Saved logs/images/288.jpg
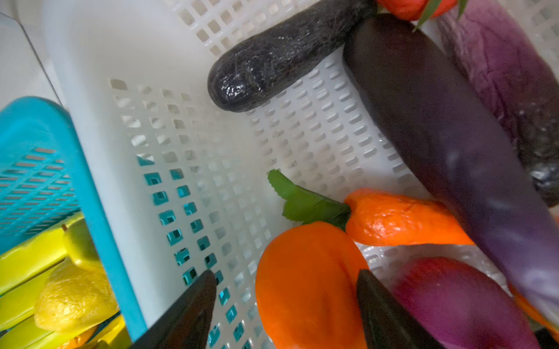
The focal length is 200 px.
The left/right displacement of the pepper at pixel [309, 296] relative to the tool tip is 11 mm to the right.
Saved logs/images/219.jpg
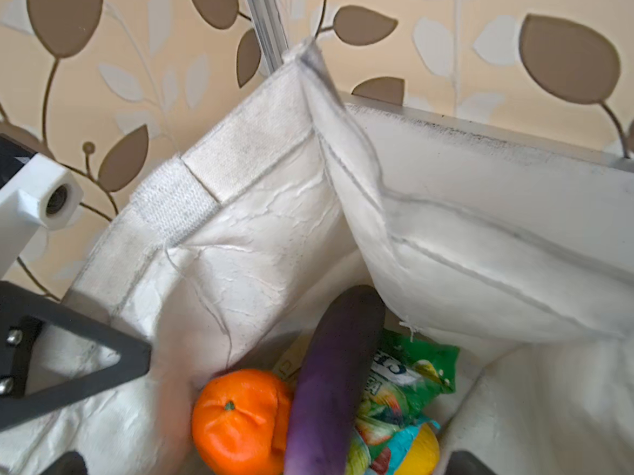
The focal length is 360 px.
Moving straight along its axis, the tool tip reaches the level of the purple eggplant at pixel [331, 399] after 87 mm.
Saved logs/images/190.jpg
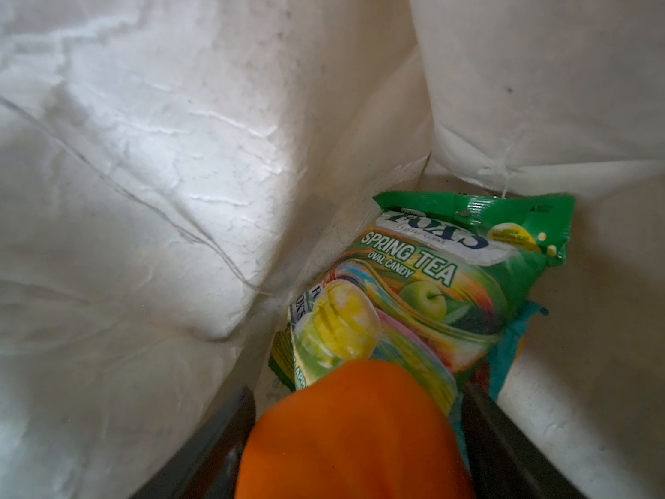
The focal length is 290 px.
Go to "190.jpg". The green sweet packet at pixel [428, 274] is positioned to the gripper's right.
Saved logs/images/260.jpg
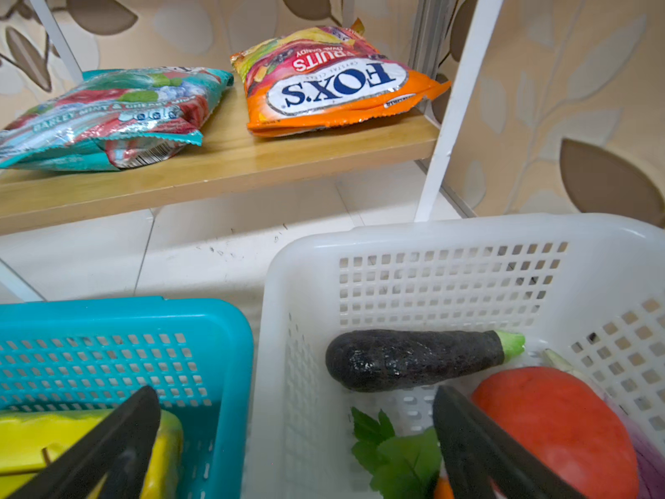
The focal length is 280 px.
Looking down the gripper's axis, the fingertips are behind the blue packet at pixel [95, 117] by 108 mm.
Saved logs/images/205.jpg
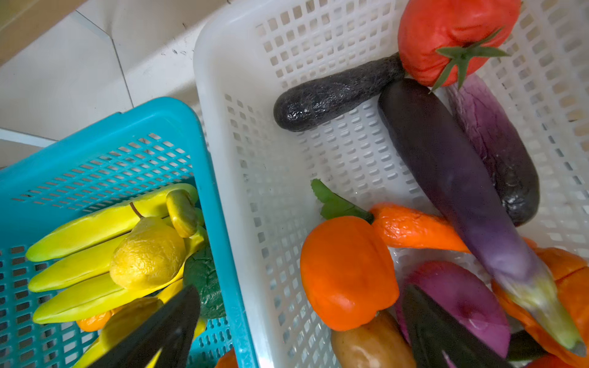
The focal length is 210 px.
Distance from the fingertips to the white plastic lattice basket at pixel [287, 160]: 136 mm.
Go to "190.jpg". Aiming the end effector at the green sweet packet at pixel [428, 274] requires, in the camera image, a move up.
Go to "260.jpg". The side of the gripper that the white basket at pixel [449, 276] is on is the right.
